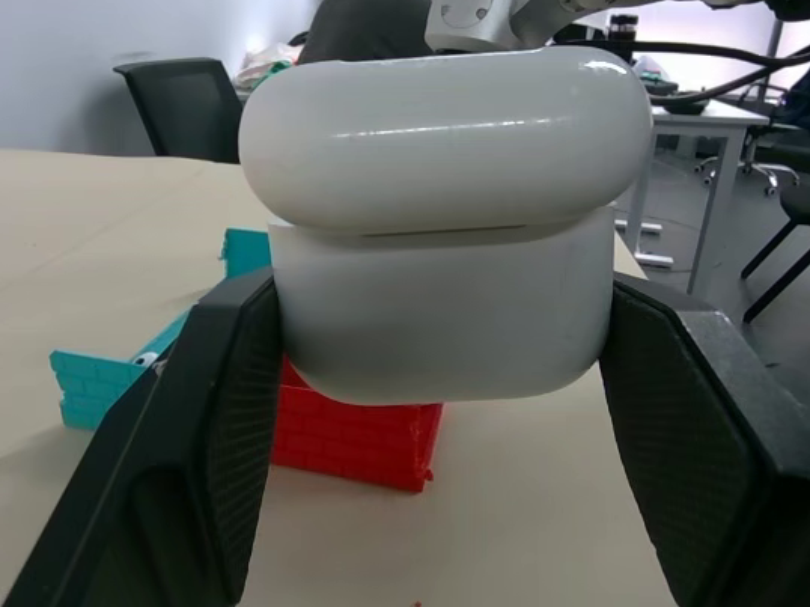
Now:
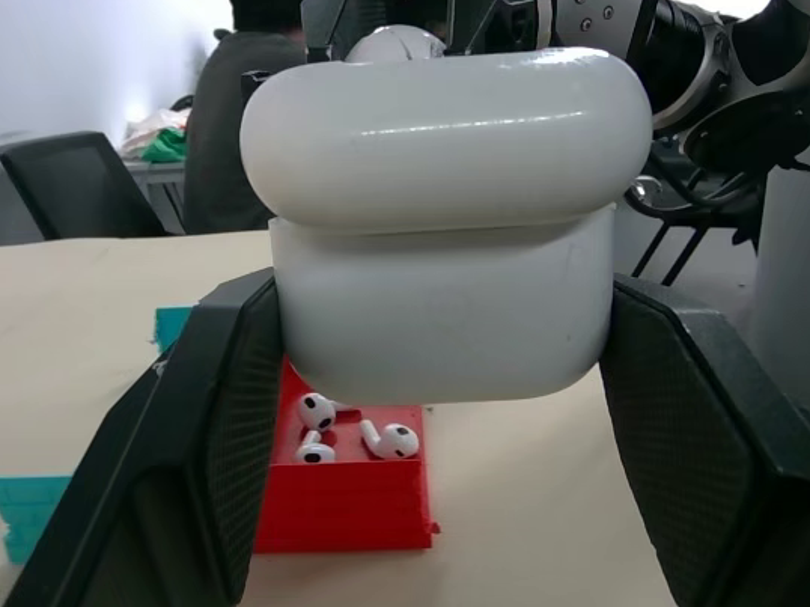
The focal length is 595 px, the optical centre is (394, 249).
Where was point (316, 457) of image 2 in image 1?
hidden
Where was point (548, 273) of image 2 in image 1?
moved
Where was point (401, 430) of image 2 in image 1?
hidden
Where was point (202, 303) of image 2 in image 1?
on the gripper
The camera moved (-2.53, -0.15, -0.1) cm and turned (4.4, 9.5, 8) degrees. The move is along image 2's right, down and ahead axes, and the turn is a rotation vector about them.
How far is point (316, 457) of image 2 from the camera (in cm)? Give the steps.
Match in image 1: hidden, so can't triangulate
Depth ~ 24.7 cm
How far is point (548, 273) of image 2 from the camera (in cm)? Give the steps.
Match in image 1: it moved, so can't triangulate
Depth ~ 8.1 cm
